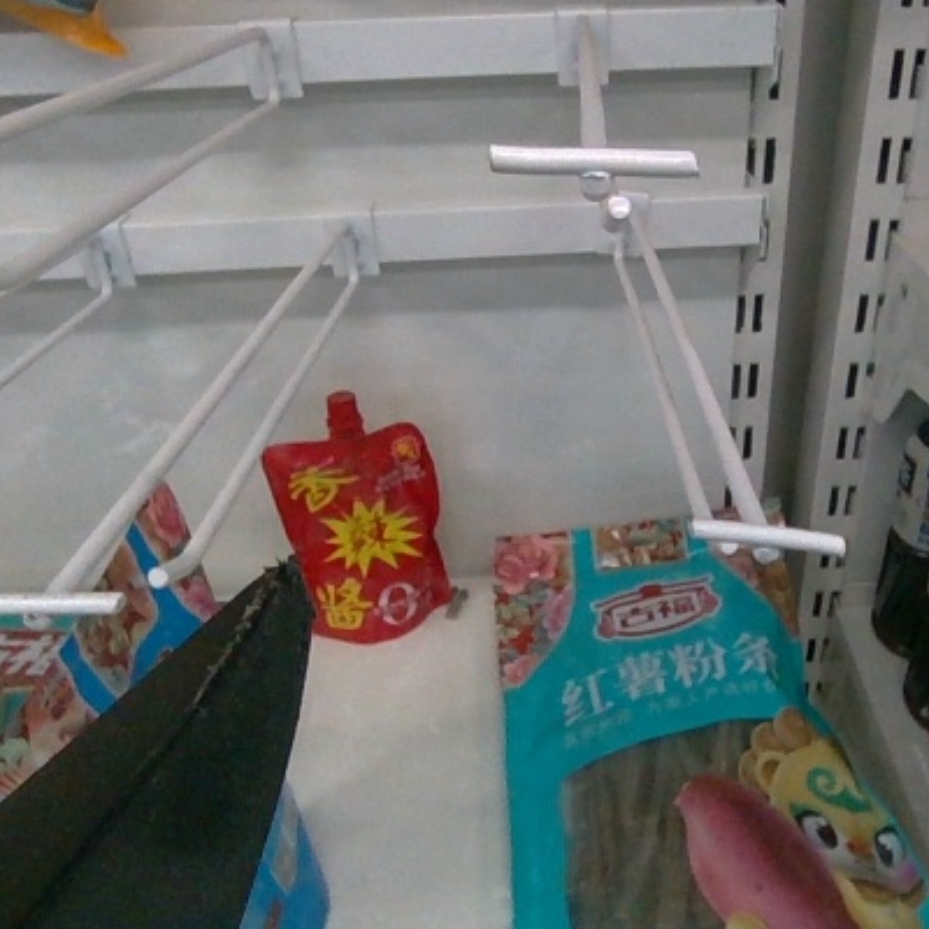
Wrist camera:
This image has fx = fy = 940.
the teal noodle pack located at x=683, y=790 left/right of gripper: Right
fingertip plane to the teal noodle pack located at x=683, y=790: 22 centimetres
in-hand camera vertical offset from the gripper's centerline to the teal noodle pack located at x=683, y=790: 33 centimetres down
